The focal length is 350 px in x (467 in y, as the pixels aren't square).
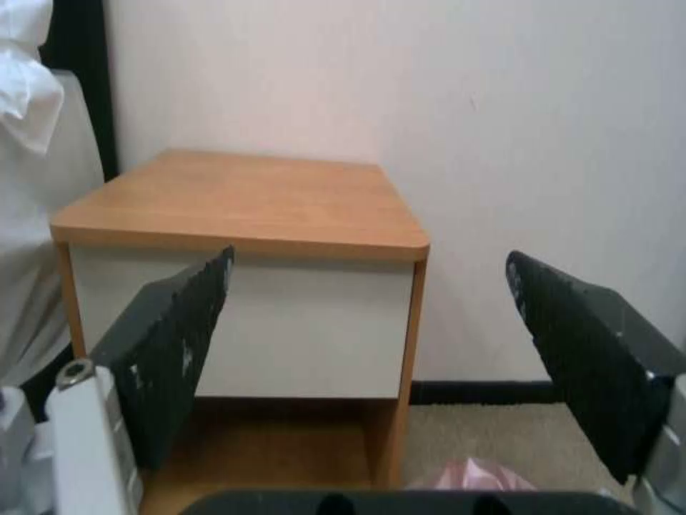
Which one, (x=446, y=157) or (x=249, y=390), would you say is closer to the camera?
(x=249, y=390)

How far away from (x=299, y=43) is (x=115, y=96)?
1.071ft

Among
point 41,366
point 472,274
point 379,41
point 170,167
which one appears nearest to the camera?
point 41,366

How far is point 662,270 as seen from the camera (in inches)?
31.01

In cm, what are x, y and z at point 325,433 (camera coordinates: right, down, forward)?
(-3.3, 25.2, 66.4)

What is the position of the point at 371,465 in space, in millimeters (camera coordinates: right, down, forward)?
(49, 265, 589)

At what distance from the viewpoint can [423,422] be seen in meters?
0.804

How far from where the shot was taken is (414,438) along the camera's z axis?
0.768 meters

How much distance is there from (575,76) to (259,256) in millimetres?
657

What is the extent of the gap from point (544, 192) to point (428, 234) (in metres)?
0.250

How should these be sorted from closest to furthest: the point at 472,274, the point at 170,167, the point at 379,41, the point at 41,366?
the point at 41,366 < the point at 170,167 < the point at 379,41 < the point at 472,274

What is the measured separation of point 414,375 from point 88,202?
68.2 cm

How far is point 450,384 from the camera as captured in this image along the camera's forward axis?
0.833 metres

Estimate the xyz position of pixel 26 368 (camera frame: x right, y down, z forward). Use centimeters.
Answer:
(-34.2, 9.0, 37.2)

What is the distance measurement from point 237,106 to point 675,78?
83.7 cm

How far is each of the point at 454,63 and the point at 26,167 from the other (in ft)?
2.106

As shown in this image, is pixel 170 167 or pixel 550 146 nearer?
pixel 170 167

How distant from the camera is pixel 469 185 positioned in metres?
0.699

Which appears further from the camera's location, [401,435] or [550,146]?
[550,146]

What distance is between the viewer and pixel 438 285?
758 mm

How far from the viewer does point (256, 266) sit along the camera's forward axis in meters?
0.365

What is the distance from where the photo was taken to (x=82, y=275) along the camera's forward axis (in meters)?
0.350

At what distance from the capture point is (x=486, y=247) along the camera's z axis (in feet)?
2.428
